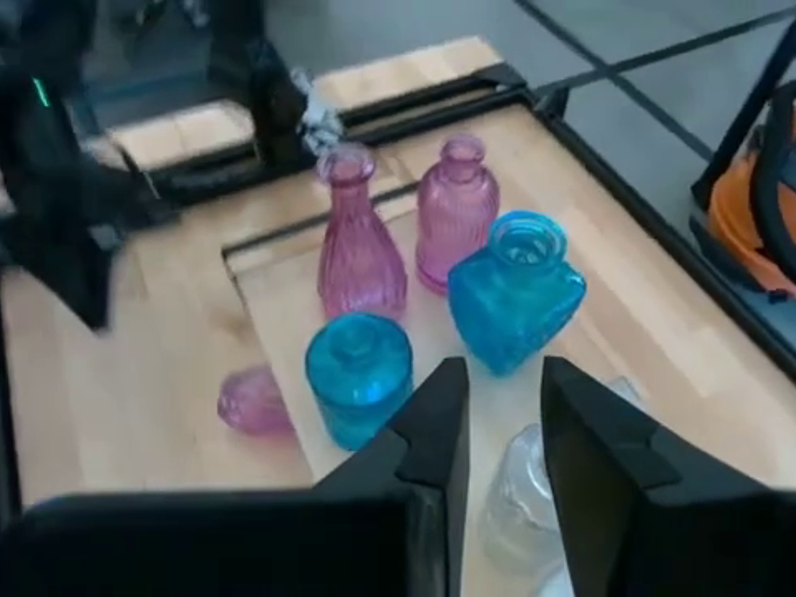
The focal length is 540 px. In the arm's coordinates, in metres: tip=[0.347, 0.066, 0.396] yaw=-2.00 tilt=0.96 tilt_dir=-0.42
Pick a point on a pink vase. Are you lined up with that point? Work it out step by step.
Pink vase: pixel (460, 184)
Where the gripper would land if lowered vertically: (477, 573)
Error right in the image: about -0.009 m
Error up in the image: about 0.225 m
Image right, in the arm's axes = (cos(yaw), sin(yaw)) = (cos(-2.00), sin(-2.00)) = (-0.416, -0.909)
Image up, in the arm's axes = (-sin(yaw), cos(yaw)) = (0.909, -0.416)
Move = error right * image right + error up * image up = -0.009 * (-0.416, -0.909) + 0.225 * (0.909, -0.416) = (0.208, -0.085) m
Goal = tip + move = (0.347, 0.066) + (0.208, -0.085) = (0.555, -0.019) m
Length of the move = sqrt(0.208^2 + (-0.085)^2) = 0.225 m
Lined up (within 0.02 m)? 0.225 >= 0.02, so no
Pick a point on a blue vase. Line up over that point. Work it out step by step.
Blue vase: pixel (518, 289)
Where the gripper would land if lowered vertically: (477, 573)
Error right in the image: about 0.024 m
Error up in the image: about 0.139 m
Image right, in the arm's axes = (cos(yaw), sin(yaw)) = (cos(-2.00), sin(-2.00)) = (-0.416, -0.909)
Image up, in the arm's axes = (-sin(yaw), cos(yaw)) = (0.909, -0.416)
Move = error right * image right + error up * image up = 0.024 * (-0.416, -0.909) + 0.139 * (0.909, -0.416) = (0.116, -0.080) m
Goal = tip + move = (0.347, 0.066) + (0.116, -0.080) = (0.463, -0.014) m
Length of the move = sqrt(0.116^2 + (-0.080)^2) = 0.141 m
Already lined up (within 0.02 m)? 0.141 >= 0.02, so no
